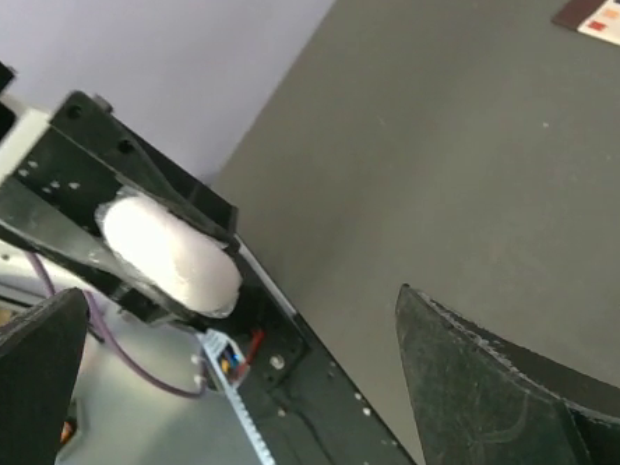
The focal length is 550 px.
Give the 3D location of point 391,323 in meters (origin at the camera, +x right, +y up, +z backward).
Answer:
(0.074, -0.084, -0.518)

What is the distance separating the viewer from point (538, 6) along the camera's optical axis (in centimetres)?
53.6

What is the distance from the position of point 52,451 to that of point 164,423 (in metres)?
0.612

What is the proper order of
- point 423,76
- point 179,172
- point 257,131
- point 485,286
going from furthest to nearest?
point 257,131 > point 423,76 > point 485,286 > point 179,172

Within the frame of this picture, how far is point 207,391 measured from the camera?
0.650 meters

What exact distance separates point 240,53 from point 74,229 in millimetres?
621

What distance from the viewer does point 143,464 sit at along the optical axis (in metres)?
0.681

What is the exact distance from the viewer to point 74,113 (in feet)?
0.823

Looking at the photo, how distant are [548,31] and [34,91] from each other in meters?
0.604

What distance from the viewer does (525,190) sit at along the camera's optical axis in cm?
47.7

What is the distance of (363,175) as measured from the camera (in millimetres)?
611

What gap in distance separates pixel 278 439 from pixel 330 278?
172 millimetres

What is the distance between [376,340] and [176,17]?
50.6 centimetres

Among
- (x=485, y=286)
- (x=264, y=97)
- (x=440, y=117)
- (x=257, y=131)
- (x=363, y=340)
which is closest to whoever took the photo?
(x=485, y=286)

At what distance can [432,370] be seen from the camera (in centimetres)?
12.4

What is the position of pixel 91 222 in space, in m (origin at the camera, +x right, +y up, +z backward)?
(-0.108, 0.005, -0.261)

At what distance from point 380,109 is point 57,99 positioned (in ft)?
1.402

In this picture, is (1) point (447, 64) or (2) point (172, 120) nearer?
(1) point (447, 64)

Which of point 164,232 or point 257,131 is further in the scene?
point 257,131

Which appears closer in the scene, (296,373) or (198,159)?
(296,373)

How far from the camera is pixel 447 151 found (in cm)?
54.6

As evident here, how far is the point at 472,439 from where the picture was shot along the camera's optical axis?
0.103 m

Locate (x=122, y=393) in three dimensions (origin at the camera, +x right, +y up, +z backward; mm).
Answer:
(-273, -234, -775)
